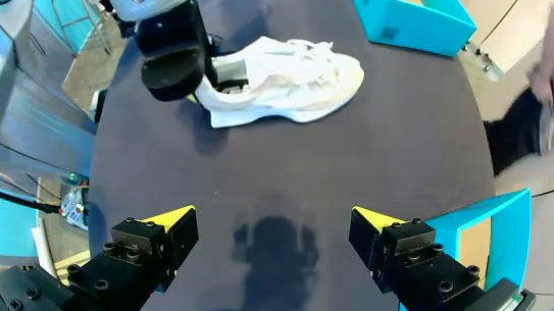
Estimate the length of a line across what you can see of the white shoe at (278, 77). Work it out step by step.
True span: about 12.2 cm
Edge pixels: (276, 41), (281, 115)
Apparent span = sqrt((281 - 276)^2 + (115 - 41)^2) = 74 px
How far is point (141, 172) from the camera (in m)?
0.349
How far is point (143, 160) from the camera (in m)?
0.357
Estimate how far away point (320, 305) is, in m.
0.270
